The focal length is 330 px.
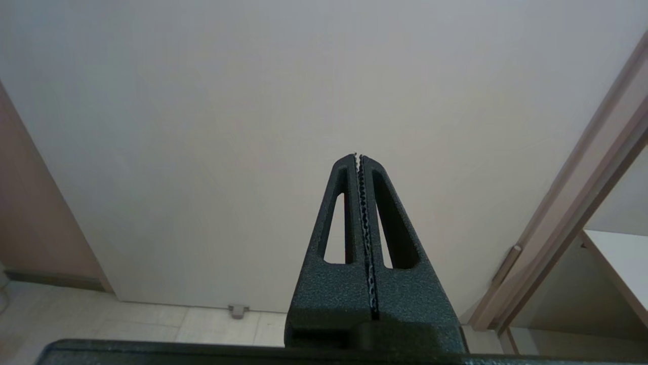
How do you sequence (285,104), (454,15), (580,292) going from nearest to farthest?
(454,15)
(285,104)
(580,292)

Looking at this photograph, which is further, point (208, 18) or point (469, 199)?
point (469, 199)

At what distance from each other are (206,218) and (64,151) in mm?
271

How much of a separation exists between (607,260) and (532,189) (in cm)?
15.6

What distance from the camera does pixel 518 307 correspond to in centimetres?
73.7

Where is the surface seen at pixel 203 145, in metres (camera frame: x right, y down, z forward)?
(-0.203, -0.069, 0.545)

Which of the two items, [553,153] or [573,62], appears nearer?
[573,62]

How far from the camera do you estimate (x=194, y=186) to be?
1.970ft

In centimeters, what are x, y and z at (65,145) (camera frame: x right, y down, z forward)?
(-45.7, -7.2, 56.4)

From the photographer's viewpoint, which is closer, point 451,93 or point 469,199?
point 451,93

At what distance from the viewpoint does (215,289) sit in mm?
797

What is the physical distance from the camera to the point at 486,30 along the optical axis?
0.415m

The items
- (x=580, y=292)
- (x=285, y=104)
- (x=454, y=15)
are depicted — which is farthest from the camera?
(x=580, y=292)

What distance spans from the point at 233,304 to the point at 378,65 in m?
0.684

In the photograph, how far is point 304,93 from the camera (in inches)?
18.96

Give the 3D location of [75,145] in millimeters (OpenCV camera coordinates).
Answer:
(-437, -72, 562)

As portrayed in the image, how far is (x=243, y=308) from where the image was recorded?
831 millimetres

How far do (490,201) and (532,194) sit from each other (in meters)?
0.070

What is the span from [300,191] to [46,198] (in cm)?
56.7

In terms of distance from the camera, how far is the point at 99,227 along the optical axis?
68.2cm

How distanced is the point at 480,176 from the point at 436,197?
8.4 cm

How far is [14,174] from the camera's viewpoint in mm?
660

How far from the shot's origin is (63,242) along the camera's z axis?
778 mm
